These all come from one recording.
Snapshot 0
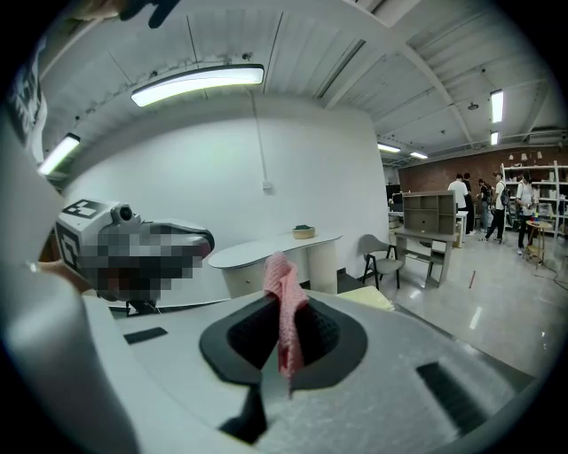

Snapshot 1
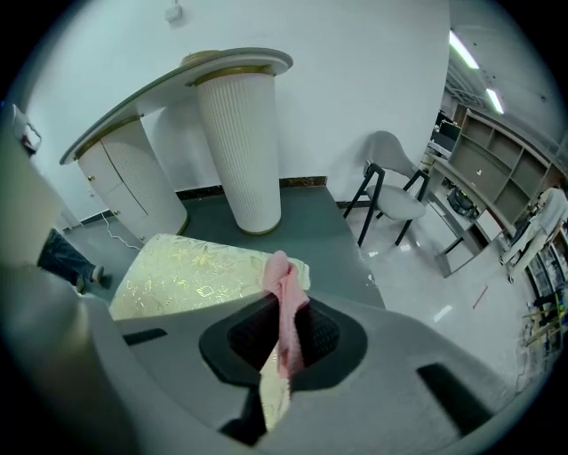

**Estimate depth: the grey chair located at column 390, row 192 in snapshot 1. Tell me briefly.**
Depth: 0.78 m.

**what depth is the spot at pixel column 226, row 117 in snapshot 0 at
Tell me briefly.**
1.26 m, roughly.

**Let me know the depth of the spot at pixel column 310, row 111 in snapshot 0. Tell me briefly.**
Maybe 1.51 m.

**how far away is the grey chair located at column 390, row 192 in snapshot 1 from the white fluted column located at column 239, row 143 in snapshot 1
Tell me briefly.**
About 0.99 m, straight-line.

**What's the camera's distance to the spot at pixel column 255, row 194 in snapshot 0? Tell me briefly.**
Approximately 1.42 m.

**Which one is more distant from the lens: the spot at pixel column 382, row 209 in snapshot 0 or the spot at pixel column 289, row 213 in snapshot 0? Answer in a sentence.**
That would be the spot at pixel column 382, row 209 in snapshot 0.

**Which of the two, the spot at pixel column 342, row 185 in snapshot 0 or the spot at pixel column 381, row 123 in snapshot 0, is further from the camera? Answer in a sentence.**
The spot at pixel column 381, row 123 in snapshot 0 sits farther back.

